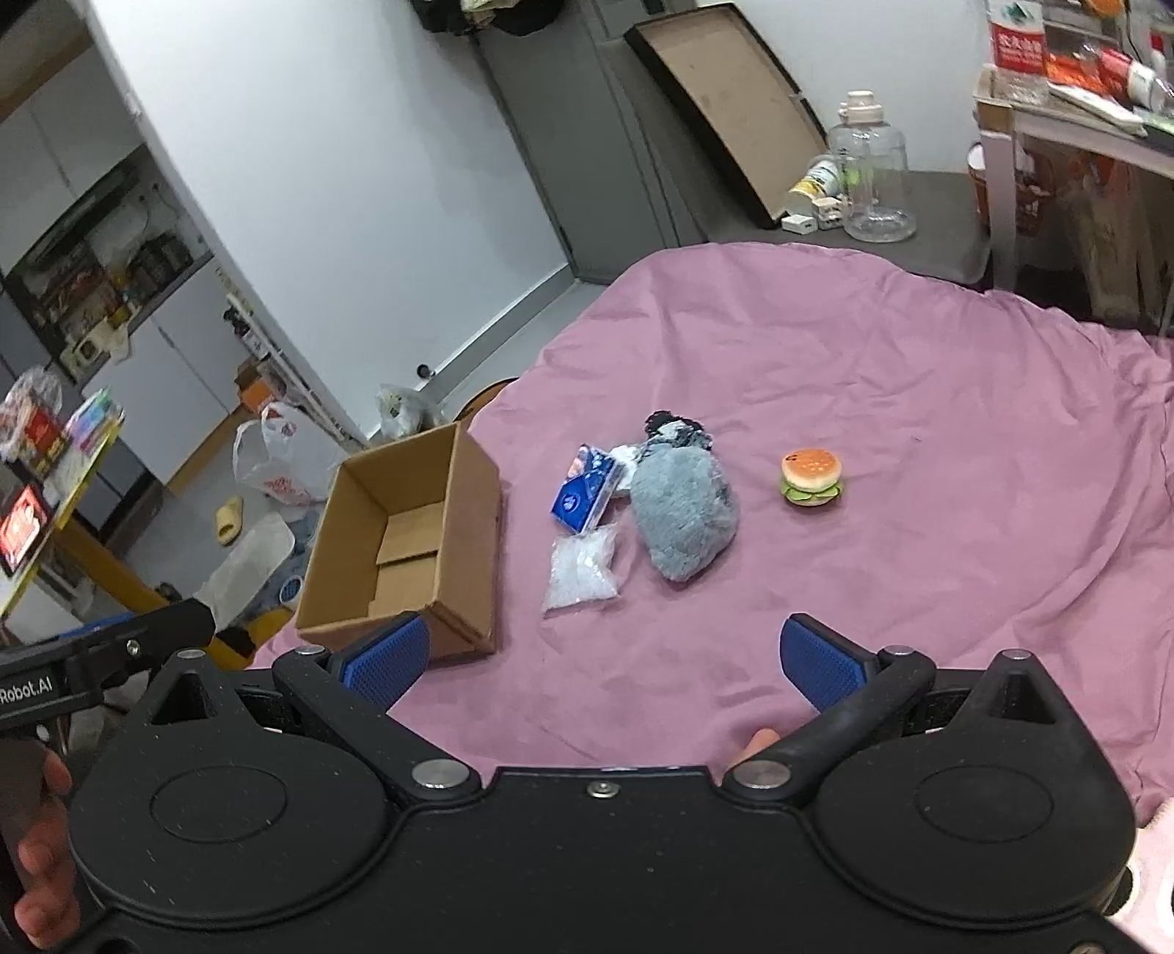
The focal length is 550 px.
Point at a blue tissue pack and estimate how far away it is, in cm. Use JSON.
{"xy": [588, 485], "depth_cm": 47.8}
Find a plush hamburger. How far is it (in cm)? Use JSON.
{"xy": [813, 472], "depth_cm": 39.7}
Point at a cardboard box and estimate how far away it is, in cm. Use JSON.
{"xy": [413, 511], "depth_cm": 58.2}
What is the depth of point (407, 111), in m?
1.209
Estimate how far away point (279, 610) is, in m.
1.255
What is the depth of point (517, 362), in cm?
164.0
